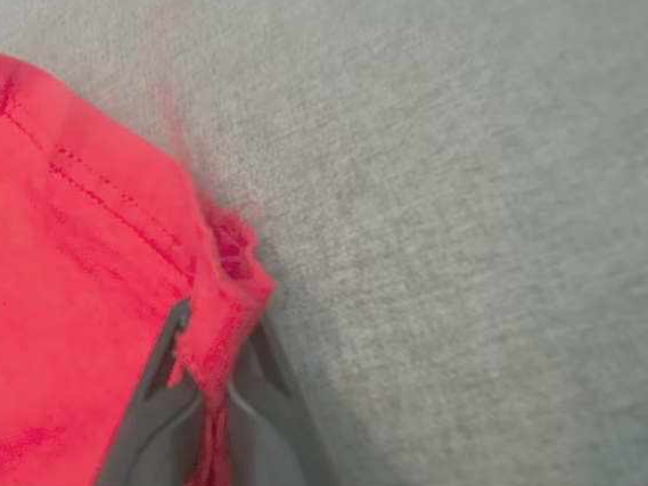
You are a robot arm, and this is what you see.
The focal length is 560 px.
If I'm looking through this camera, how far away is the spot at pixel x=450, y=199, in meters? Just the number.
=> 0.096
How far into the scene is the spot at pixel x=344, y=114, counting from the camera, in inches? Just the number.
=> 4.4
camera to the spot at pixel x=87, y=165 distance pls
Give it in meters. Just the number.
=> 0.123
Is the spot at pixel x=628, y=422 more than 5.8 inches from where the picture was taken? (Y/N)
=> N
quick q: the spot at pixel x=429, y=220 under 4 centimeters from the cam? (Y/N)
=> N
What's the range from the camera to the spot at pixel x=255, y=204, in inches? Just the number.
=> 4.4
